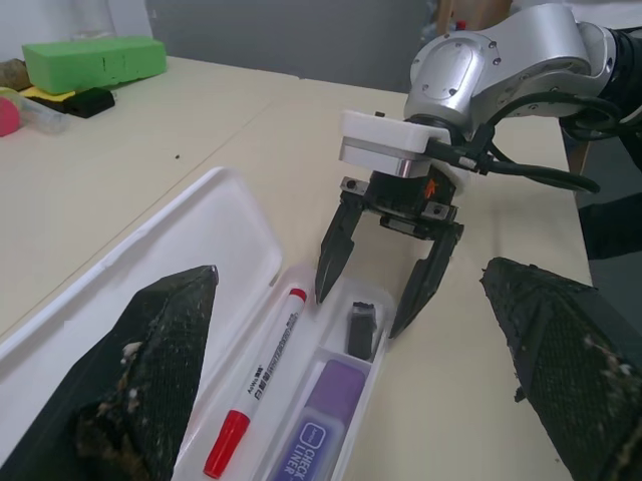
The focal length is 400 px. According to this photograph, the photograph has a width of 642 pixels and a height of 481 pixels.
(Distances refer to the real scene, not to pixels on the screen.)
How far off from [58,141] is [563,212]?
0.567m

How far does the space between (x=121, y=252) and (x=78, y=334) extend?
4.2cm

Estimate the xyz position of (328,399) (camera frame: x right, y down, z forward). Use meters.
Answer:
(0.005, 0.089, 0.224)

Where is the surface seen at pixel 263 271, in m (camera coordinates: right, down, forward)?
(-0.042, 0.021, 0.293)

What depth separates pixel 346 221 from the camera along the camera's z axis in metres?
0.273

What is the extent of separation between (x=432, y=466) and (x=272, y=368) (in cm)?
10.6

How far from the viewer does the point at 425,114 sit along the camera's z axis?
0.246 m

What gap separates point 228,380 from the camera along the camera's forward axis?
248 millimetres

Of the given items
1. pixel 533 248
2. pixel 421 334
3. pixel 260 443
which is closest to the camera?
pixel 260 443

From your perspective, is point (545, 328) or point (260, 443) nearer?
point (545, 328)

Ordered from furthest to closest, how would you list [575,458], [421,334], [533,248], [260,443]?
1. [533,248]
2. [421,334]
3. [260,443]
4. [575,458]

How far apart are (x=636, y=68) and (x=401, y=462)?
28.0 centimetres

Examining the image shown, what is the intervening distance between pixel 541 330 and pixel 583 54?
223 mm

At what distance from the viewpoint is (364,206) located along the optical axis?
10.43 inches

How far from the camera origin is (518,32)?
23.3 centimetres

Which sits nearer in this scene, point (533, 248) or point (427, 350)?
point (427, 350)

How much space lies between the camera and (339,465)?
207mm

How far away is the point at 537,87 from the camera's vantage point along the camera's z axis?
23.7 cm

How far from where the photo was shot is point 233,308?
0.865 ft

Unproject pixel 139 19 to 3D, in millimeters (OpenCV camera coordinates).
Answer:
(-371, -462, 803)

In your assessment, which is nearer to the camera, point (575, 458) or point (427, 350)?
point (575, 458)

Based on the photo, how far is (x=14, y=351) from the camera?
0.514 ft

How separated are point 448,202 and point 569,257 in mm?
159
